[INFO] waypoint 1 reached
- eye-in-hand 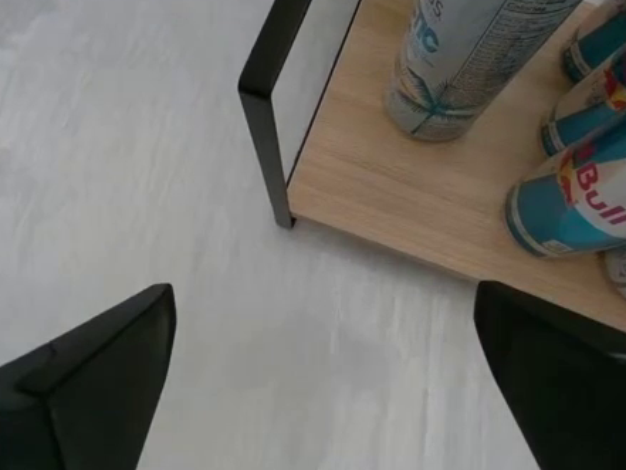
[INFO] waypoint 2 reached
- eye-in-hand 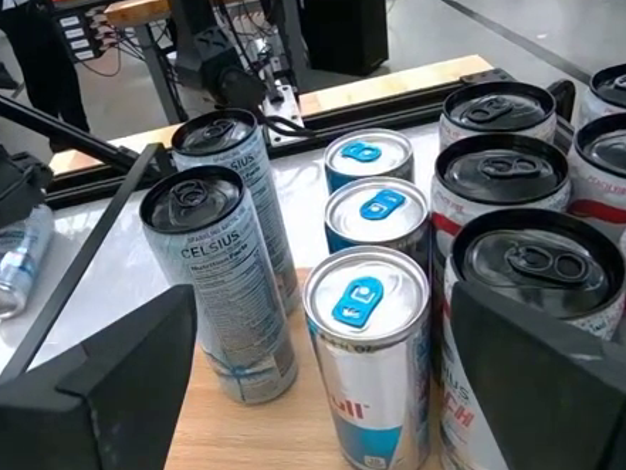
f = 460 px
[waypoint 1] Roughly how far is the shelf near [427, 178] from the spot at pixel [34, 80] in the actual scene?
29.9 centimetres.

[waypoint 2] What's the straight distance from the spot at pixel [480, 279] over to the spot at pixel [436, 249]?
6.4 centimetres.

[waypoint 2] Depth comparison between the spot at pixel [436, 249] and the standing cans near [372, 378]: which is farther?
The spot at pixel [436, 249].

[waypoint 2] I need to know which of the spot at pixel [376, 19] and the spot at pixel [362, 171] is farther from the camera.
The spot at pixel [376, 19].

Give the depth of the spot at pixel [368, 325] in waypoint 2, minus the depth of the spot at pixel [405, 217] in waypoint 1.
-8.5 centimetres.

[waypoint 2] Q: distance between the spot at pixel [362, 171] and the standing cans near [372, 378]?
12.0 centimetres.

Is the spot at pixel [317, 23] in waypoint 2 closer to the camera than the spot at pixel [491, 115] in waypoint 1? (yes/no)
No.

